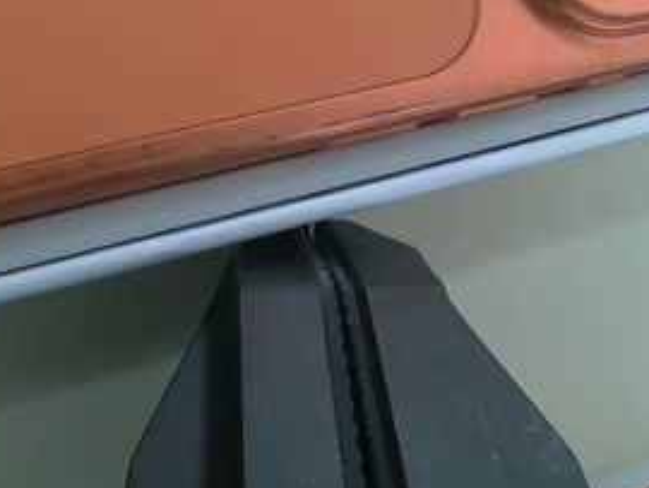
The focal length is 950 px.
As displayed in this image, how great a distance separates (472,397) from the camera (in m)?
0.069

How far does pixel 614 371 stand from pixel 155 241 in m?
0.067

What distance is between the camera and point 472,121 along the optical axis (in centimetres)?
9.6

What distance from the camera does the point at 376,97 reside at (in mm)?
89

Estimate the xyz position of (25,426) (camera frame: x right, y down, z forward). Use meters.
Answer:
(-0.030, 0.018, 0.093)

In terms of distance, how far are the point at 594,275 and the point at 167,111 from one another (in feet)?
0.212

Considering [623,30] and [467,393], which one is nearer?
[467,393]

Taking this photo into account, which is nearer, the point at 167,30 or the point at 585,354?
the point at 167,30

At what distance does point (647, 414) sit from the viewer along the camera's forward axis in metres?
0.123

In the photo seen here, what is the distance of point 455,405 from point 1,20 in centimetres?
4.8

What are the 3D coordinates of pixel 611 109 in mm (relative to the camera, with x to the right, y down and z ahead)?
(30, -14, 104)

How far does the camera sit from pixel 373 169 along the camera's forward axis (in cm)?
9.2

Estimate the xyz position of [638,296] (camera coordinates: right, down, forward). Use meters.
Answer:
(0.039, 0.006, 0.125)

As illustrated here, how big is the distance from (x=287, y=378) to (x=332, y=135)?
27 millimetres

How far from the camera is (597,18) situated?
0.319ft

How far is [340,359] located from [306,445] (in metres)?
0.011

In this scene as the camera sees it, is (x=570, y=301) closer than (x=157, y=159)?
No

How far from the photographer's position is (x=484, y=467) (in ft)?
0.212

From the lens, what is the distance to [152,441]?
6.6 cm

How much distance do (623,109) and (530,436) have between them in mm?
49

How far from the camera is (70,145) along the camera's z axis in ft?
0.255
